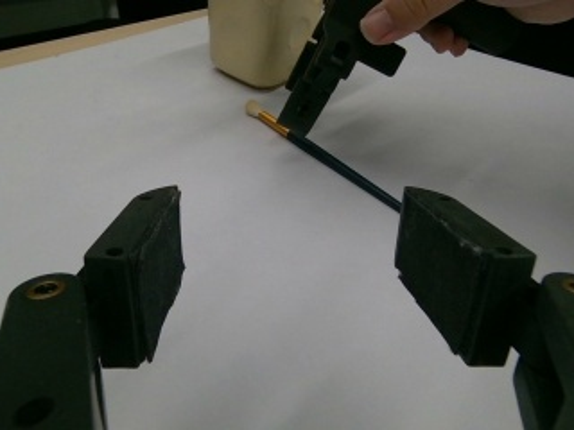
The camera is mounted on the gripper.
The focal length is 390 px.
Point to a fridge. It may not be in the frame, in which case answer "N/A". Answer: N/A
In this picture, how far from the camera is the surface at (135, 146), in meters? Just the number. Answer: 0.272
